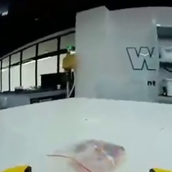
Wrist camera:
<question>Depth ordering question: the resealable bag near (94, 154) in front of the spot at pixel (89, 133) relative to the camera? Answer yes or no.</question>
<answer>Yes</answer>
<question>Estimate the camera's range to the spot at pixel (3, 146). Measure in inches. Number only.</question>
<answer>8.6</answer>
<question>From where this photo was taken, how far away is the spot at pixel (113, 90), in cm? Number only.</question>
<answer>121.3</answer>
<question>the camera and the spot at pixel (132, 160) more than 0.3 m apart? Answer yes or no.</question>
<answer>No</answer>
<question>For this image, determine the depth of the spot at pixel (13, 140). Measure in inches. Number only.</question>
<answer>9.9</answer>
